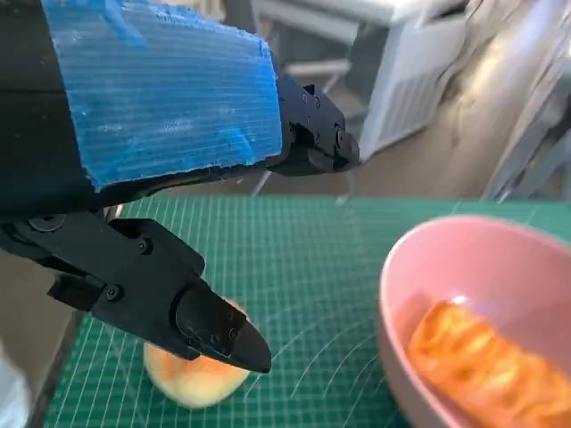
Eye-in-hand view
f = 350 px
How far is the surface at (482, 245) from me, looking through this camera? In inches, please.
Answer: Around 11.7 in.
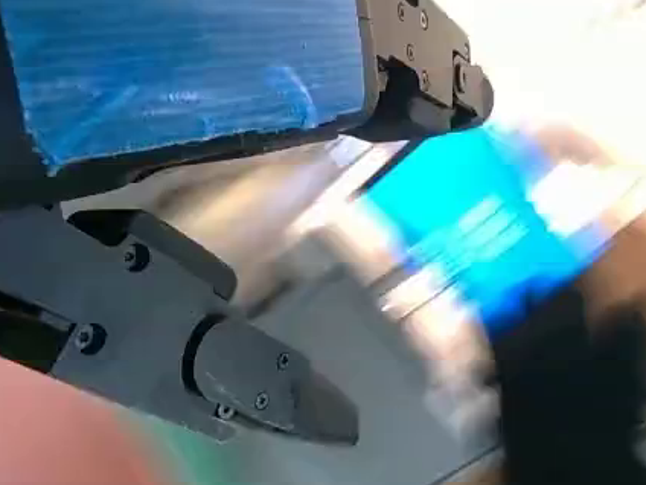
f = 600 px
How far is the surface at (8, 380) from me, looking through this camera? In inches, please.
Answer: Around 12.4 in.
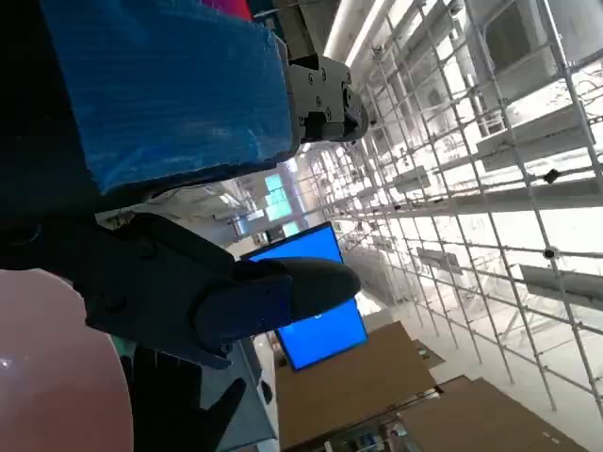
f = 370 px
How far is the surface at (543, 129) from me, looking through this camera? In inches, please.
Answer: Around 107.1 in.
